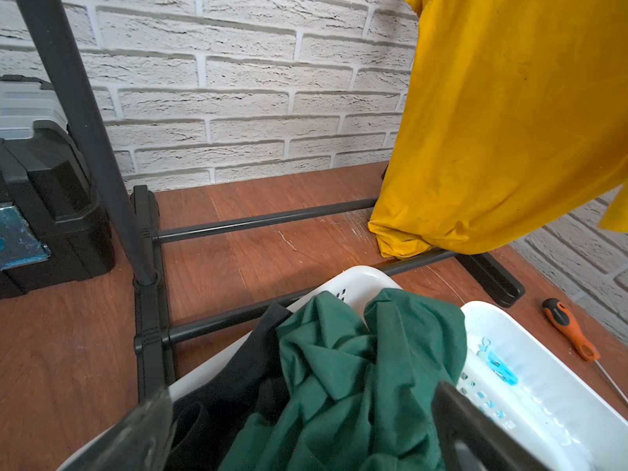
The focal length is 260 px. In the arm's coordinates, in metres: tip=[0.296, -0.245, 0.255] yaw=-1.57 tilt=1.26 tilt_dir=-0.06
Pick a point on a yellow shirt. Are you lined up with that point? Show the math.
Yellow shirt: at (547, 106)
Where the gripper would land if lowered straight down: (270, 453)
Error right in the image: about 0.272 m
Error up in the image: about 0.284 m
Image right, in the arm's axes = (cos(yaw), sin(yaw)) = (cos(-1.57), sin(-1.57)) = (0.001, -1.000)
Image up, in the arm's axes = (-sin(yaw), cos(yaw)) = (1.000, 0.001)
Move = error right * image right + error up * image up = 0.272 * (0.001, -1.000) + 0.284 * (1.000, 0.001) = (0.284, -0.272) m
Goal = tip + move = (0.296, -0.245) + (0.284, -0.272) = (0.580, -0.517) m
Distance to move = sqrt(0.284^2 + (-0.272)^2) = 0.393 m
Lined up (within 0.02 m)? 0.393 >= 0.02, so no
